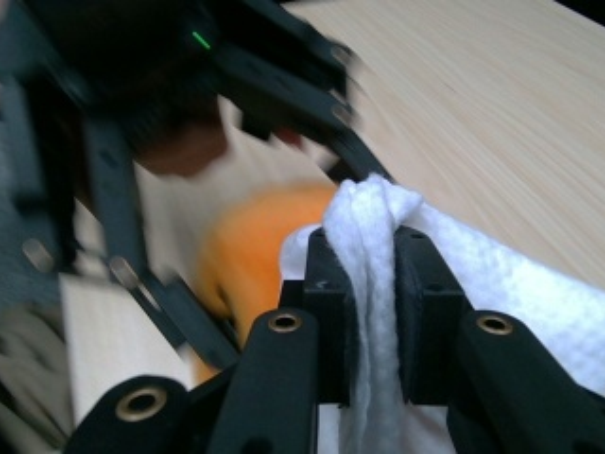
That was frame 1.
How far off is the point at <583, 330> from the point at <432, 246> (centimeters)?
4.6

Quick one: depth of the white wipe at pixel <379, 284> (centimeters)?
8.5

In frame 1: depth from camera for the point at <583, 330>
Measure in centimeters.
9.5

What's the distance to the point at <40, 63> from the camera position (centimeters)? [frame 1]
11.9

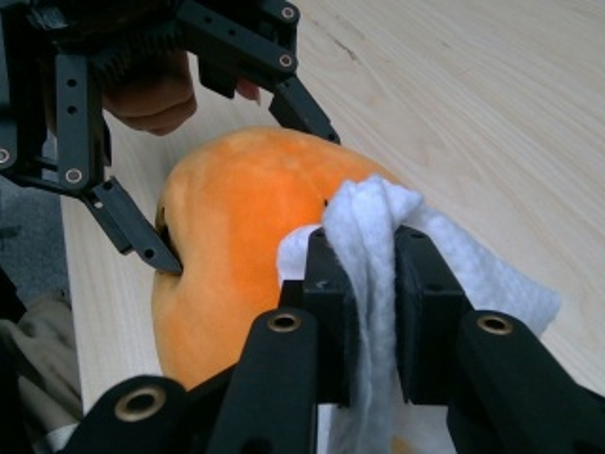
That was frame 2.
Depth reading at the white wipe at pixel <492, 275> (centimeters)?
9.9

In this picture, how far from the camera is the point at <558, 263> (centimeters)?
21.8

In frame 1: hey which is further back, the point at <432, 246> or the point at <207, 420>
point at <432, 246>

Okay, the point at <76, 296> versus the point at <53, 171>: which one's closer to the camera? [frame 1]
point at <53, 171>

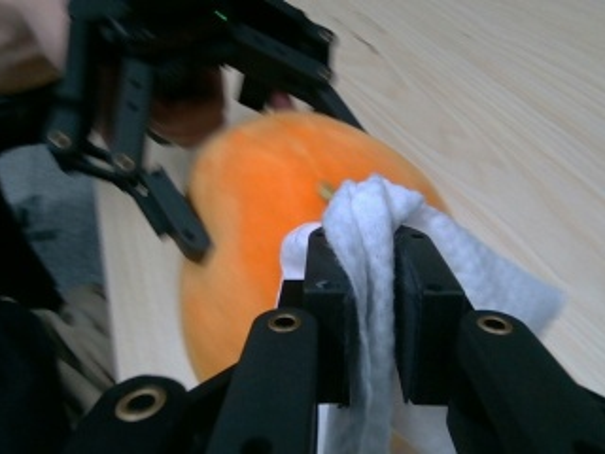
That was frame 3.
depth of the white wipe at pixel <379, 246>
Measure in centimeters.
8.8

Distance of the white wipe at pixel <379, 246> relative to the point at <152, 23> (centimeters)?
14.0

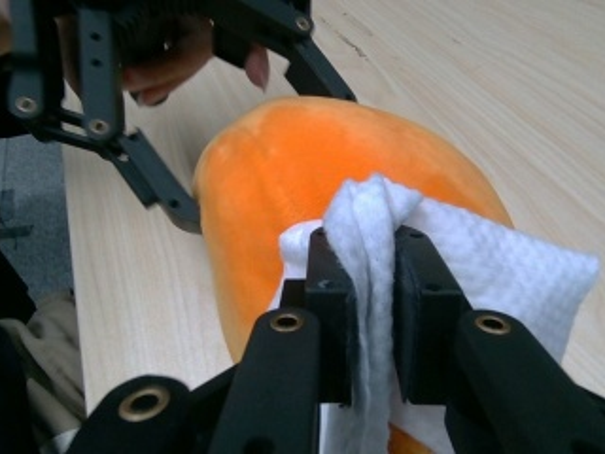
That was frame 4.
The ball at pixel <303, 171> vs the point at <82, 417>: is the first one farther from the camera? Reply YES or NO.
NO

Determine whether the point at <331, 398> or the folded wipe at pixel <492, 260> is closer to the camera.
point at <331, 398>

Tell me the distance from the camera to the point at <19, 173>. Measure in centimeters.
143.8

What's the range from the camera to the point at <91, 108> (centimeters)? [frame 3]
16.2

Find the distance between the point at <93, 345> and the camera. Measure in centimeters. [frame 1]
22.3

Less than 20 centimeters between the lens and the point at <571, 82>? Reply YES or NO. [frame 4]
NO

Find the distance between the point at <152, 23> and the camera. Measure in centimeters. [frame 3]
16.7

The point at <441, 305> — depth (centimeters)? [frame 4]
6.9

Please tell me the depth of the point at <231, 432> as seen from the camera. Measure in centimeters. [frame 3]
4.7

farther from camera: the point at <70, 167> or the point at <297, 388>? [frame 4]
point at <70, 167>

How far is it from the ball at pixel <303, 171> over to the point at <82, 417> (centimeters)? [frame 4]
27.5

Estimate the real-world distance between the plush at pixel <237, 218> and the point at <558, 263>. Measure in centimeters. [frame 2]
19.2

